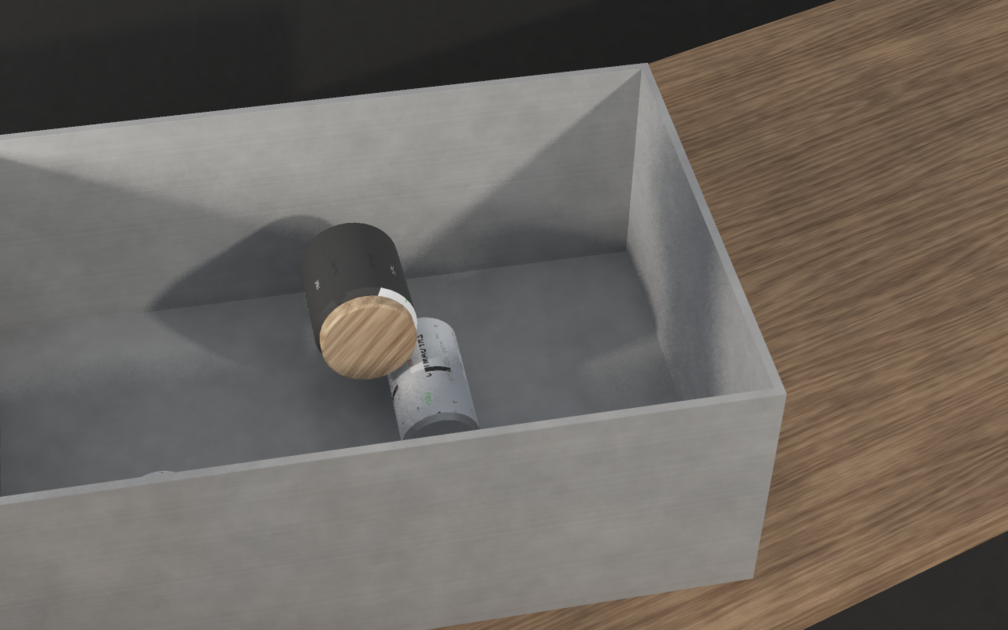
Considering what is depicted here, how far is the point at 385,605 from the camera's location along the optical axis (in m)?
1.412

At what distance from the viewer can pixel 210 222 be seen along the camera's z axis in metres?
1.626

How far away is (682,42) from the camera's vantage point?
2.458 metres

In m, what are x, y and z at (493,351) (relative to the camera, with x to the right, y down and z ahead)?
(-0.010, 0.033, 1.657)

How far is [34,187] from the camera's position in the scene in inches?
61.40

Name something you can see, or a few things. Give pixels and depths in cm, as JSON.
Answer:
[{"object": "jar", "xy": [358, 301], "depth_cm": 150.7}]

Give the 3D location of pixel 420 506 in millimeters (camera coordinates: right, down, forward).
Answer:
(-61, 139, 1337)

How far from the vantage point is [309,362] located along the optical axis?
164.4 centimetres

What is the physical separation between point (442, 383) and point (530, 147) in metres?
0.242

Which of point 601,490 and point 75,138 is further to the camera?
point 75,138

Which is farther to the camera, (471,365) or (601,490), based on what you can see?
(471,365)

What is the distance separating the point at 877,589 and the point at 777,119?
1.919 ft

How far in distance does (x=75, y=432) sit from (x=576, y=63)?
1.018 meters

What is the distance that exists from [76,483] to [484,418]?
13.78 inches

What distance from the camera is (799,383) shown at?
1.639 metres

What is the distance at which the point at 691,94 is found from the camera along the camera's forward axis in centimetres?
193.3

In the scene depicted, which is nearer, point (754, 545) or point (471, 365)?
point (754, 545)

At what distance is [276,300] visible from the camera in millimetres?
1700
